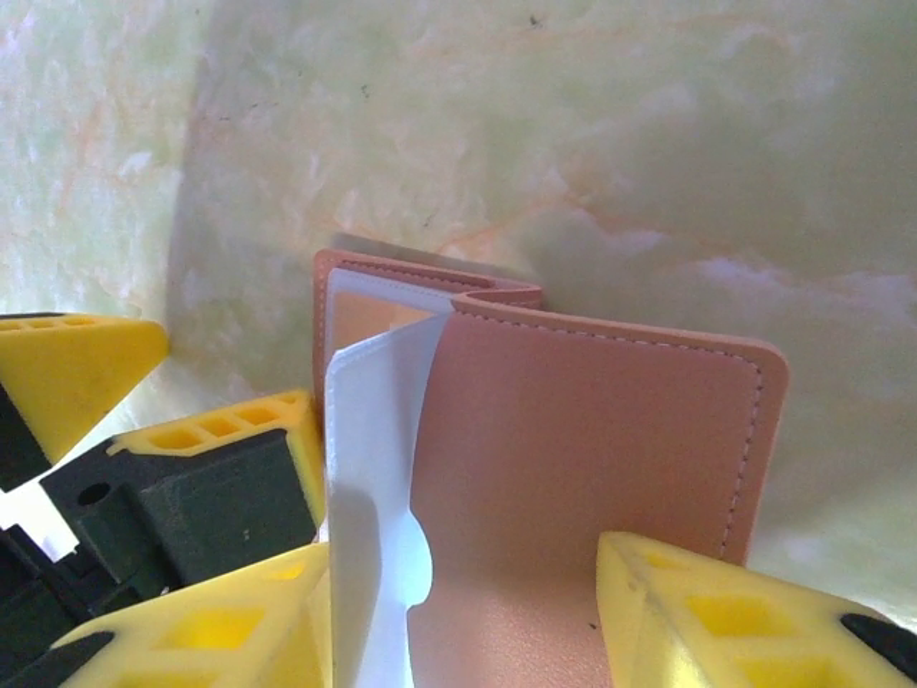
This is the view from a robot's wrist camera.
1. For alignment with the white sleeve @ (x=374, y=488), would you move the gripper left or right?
Left.
